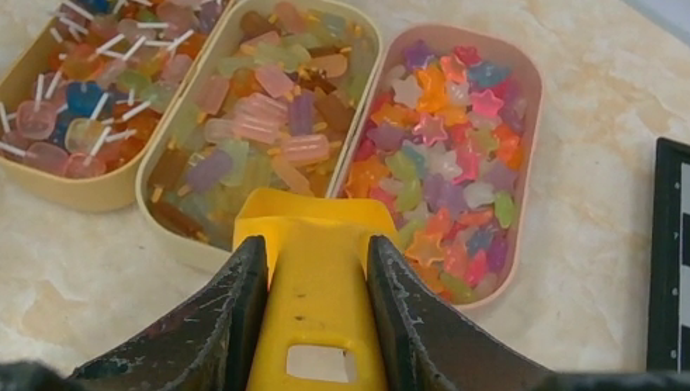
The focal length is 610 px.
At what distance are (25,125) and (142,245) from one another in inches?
3.77

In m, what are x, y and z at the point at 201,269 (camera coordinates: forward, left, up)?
(0.337, 0.079, -0.040)

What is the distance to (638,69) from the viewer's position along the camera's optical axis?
44.2 cm

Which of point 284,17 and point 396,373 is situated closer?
point 396,373

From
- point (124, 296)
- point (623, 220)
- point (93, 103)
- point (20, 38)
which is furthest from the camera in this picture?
point (20, 38)

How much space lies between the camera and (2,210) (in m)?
0.350

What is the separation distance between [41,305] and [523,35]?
1.204ft

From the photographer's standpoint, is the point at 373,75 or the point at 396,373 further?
the point at 373,75

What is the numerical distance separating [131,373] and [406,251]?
0.867 feet

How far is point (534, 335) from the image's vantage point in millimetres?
337

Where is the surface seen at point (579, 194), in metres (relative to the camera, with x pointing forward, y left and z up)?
(0.384, -0.148, 0.001)

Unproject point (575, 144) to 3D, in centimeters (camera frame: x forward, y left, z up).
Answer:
(40.4, -15.3, 3.4)

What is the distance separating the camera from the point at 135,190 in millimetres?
313

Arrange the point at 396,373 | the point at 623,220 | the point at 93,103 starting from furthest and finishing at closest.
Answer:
the point at 623,220 → the point at 93,103 → the point at 396,373

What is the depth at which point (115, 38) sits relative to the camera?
36.5cm

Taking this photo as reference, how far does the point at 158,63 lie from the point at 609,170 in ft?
0.964

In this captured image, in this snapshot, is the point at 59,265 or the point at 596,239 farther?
the point at 596,239

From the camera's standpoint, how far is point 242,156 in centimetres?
34.8

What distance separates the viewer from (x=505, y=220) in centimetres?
33.7

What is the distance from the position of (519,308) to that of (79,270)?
0.804 ft

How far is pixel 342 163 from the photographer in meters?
0.333

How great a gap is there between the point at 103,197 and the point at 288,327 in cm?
25.9

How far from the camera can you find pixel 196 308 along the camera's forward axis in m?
0.100
